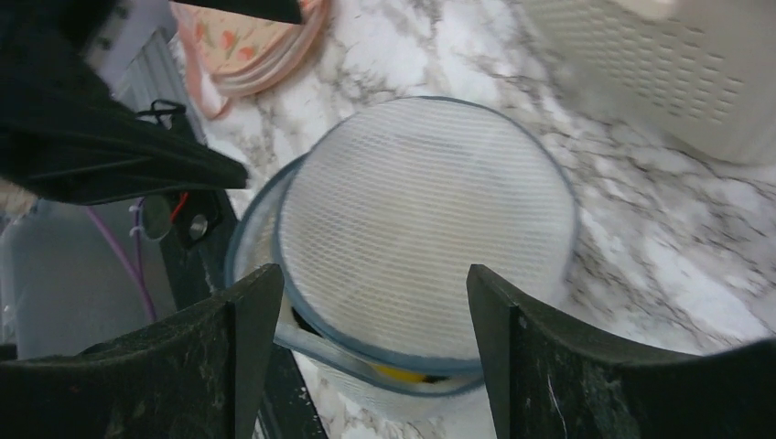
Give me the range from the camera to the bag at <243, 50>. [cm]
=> 46.4 cm
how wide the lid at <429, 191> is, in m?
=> 0.152 m
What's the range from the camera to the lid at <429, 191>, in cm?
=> 22.6 cm
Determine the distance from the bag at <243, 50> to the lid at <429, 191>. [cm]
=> 35.9 cm
